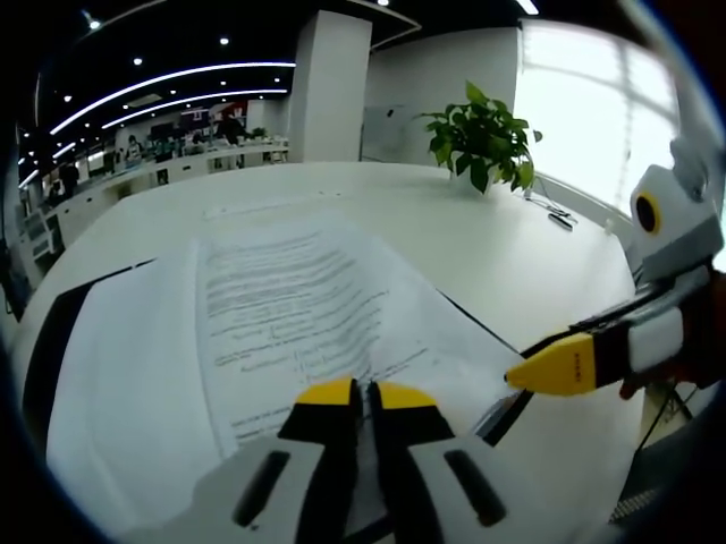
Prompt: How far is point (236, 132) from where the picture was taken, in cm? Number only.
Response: 320.4

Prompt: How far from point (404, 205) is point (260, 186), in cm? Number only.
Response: 35.4

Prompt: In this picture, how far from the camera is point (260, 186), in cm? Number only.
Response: 52.4

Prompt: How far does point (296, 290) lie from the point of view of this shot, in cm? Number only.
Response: 18.4

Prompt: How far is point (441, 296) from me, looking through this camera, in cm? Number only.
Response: 19.2

